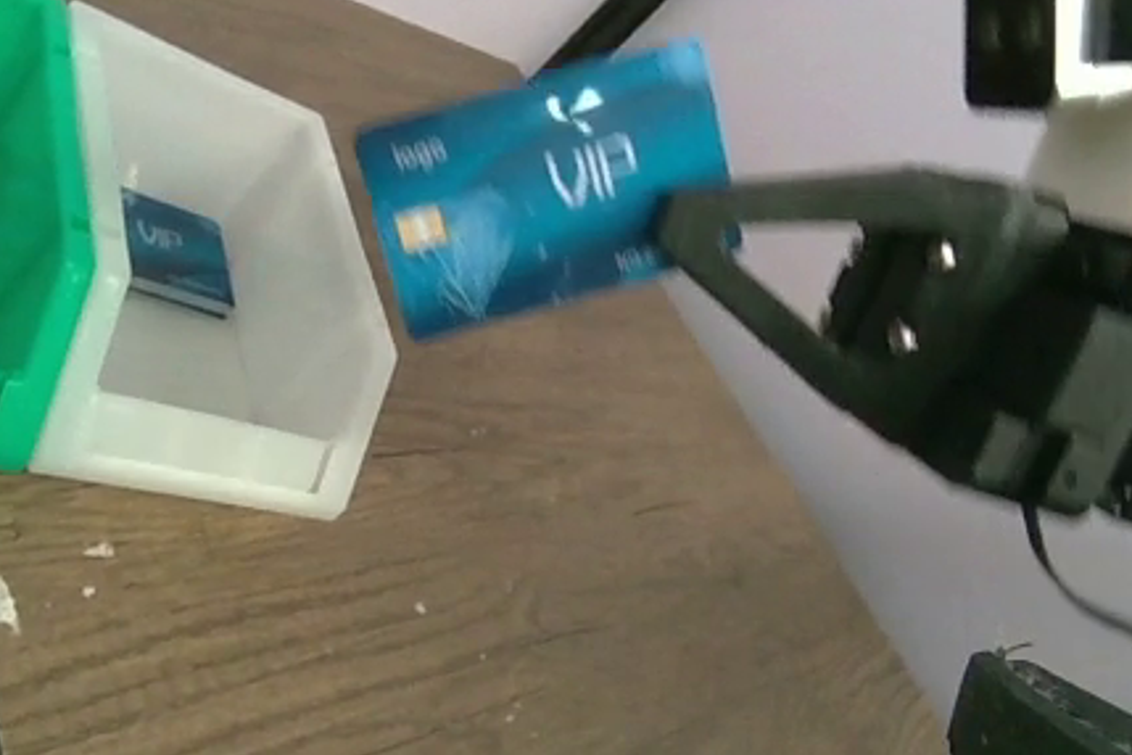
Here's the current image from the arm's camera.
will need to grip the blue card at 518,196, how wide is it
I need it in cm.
5.1 centimeters
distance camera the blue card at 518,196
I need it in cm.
24.4 centimeters
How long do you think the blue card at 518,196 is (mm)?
83 millimeters
